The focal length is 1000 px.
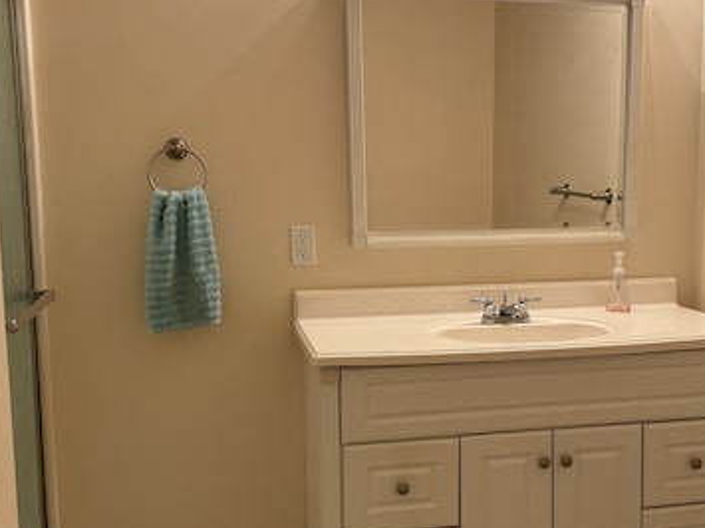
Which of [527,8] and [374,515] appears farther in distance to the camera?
[527,8]

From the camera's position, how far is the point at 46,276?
8.56 feet

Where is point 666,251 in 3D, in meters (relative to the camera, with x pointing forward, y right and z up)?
(2.86, 0.92, 0.04)

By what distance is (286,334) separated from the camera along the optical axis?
2.72 metres

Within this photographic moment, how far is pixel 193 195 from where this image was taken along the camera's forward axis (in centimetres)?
256

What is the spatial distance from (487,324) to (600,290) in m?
0.42

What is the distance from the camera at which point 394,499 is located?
2280mm

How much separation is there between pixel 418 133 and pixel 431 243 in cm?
30

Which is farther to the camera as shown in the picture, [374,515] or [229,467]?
[229,467]

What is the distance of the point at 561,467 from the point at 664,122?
109 centimetres

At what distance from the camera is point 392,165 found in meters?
2.70

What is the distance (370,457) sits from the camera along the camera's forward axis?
7.41 feet

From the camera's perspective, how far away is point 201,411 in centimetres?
272

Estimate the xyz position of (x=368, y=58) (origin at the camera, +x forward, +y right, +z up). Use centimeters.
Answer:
(266, 4, 54)

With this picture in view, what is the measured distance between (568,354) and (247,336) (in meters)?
0.89

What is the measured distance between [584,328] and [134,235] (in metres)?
1.19

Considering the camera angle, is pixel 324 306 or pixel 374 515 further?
pixel 324 306

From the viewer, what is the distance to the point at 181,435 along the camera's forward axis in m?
2.72

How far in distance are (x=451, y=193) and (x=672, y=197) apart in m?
0.67

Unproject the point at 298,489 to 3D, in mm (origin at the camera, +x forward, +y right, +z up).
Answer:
(2781, -147, -624)

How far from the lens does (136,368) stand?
268 centimetres
